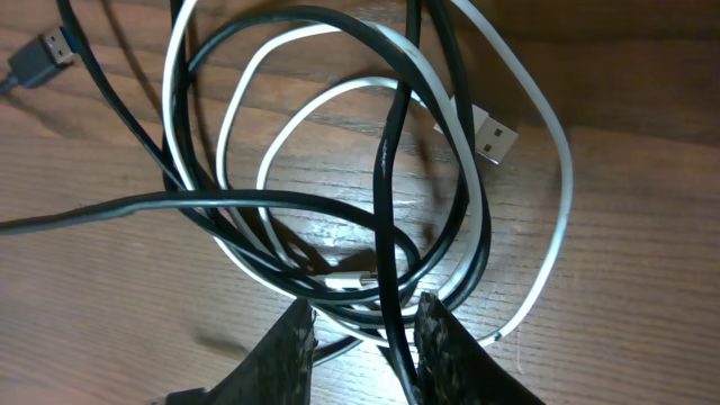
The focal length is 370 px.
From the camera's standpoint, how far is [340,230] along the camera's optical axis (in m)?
0.156

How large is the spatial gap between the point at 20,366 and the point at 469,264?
32.0 cm

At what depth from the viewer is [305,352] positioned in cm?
9.2

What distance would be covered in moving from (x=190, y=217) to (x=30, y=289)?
0.526ft

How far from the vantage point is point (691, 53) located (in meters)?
0.107

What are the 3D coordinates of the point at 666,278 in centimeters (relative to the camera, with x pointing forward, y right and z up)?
(12.7, 10.9, -2.7)

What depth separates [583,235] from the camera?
5.14 inches

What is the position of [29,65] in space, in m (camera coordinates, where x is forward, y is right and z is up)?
(0.171, -0.154, 0.064)

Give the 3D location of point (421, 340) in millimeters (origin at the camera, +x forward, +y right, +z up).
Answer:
(91, 16, -35)

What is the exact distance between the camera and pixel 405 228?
0.148 meters

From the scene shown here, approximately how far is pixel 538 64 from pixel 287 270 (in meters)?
0.123

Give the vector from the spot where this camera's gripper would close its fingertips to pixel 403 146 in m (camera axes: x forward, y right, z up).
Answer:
(0.043, 0.018, 0.055)

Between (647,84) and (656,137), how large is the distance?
17mm

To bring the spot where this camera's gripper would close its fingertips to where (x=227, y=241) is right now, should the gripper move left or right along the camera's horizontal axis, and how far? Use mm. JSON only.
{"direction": "left", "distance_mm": 55}

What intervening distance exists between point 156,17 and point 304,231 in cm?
10.8

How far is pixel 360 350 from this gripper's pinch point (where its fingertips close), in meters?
0.085

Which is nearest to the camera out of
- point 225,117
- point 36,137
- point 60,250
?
point 225,117

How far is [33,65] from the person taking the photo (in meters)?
0.170

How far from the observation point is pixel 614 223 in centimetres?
12.6

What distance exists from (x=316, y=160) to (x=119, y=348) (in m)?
0.183

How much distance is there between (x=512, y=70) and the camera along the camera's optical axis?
0.119m

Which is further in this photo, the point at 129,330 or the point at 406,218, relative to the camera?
the point at 129,330

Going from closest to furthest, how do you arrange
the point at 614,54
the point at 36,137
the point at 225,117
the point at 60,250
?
the point at 614,54
the point at 225,117
the point at 36,137
the point at 60,250

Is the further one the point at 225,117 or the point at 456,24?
the point at 225,117

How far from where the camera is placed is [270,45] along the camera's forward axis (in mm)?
137

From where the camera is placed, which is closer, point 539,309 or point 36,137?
point 539,309

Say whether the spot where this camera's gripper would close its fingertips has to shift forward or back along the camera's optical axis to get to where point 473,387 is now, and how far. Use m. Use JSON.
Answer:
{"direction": "back", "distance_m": 0.039}
